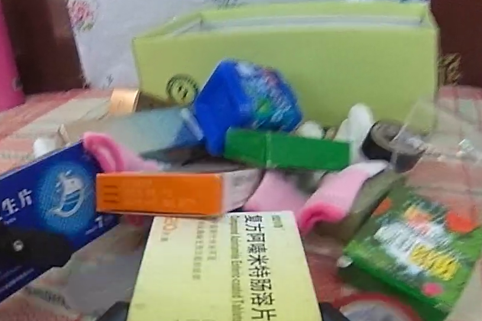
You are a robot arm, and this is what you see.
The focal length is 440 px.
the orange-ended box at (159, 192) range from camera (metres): 0.198
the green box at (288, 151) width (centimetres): 2.4
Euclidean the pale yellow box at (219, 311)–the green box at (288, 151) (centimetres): 15.9
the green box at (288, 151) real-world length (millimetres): 87
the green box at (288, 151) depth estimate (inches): 10.4
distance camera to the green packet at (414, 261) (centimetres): 19.4
